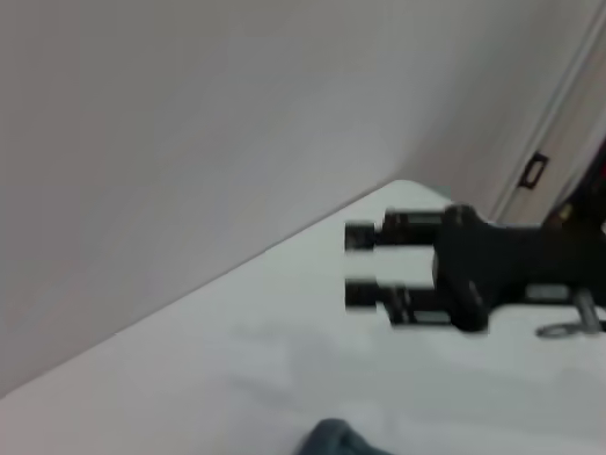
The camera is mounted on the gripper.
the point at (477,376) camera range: 57cm
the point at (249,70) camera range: 46cm
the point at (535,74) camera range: 113cm
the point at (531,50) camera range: 102cm
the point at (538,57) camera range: 107cm
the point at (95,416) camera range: 44cm
